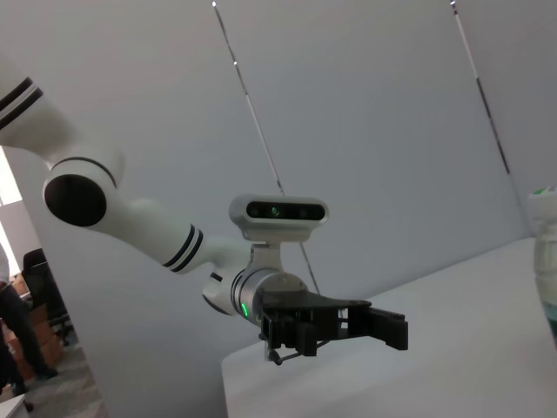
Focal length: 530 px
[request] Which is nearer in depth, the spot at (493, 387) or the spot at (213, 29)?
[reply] The spot at (493, 387)
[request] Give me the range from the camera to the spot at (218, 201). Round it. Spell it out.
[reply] Ninety centimetres
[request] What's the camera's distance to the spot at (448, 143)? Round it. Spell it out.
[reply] Ninety-five centimetres
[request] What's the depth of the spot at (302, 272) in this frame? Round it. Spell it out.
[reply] Ninety-three centimetres
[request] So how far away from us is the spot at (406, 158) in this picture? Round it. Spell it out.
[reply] Ninety-five centimetres
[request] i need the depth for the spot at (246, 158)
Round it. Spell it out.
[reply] Ninety centimetres
